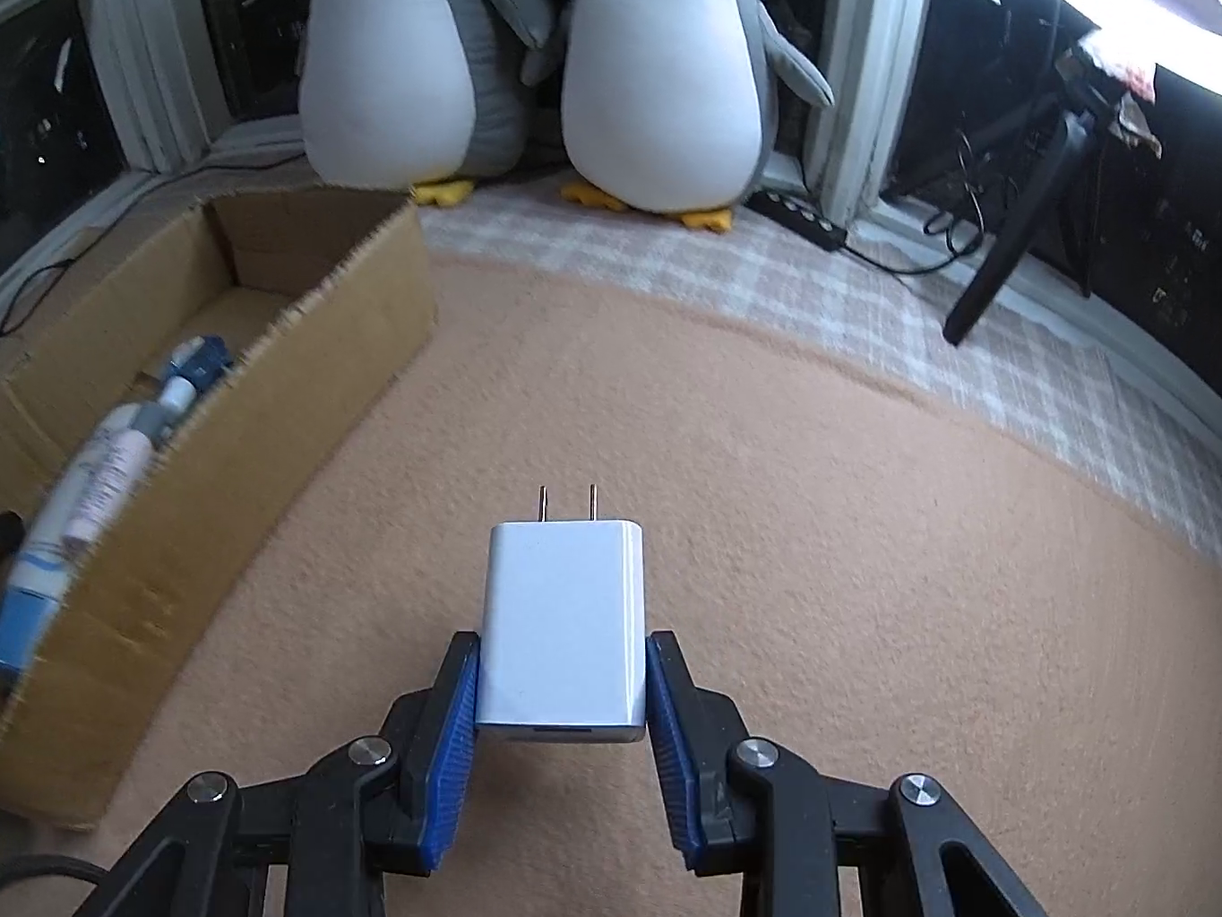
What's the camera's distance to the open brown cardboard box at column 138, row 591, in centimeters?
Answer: ~12.2 centimeters
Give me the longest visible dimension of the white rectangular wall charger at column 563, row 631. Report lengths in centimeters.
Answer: ~4.7 centimeters
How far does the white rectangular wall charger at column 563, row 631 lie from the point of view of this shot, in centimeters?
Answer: ~10.9 centimeters
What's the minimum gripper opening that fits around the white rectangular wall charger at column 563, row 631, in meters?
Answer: ~0.033 meters
